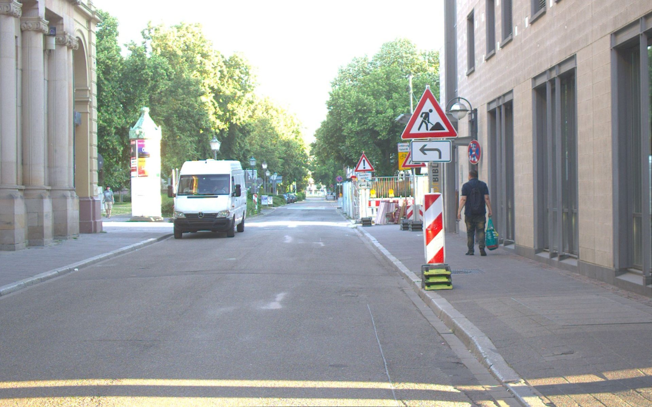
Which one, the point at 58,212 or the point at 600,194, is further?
the point at 58,212

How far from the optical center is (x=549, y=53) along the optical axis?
21.1 metres

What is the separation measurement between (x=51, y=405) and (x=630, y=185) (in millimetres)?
9786

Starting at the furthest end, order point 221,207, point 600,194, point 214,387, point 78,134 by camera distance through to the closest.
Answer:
point 221,207, point 78,134, point 600,194, point 214,387

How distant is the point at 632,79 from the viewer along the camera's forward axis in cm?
1573

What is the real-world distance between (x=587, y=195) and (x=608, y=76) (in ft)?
11.1

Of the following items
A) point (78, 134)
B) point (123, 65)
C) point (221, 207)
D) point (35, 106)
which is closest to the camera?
point (35, 106)

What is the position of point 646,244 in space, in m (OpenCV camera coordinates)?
(4.34, 0.61, 15.67)

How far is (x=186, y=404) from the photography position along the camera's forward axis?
8.38 meters

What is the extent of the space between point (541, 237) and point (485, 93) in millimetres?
8814

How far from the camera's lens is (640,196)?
15.7 meters

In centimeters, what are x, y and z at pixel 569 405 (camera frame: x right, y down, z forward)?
(173, 145, 820)

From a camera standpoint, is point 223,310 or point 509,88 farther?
point 509,88

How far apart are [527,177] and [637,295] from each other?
892cm

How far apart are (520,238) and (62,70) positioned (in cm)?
1465

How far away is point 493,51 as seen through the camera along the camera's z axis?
93.3 ft

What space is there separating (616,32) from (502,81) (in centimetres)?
1100

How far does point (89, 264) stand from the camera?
23.7 metres

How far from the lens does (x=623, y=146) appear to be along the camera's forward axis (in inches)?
623

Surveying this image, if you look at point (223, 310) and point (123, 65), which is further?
point (123, 65)

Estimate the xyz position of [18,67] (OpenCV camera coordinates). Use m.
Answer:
(-7.22, -3.09, 27.51)

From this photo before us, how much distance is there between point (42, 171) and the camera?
30303 millimetres

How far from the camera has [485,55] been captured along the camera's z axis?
29729mm
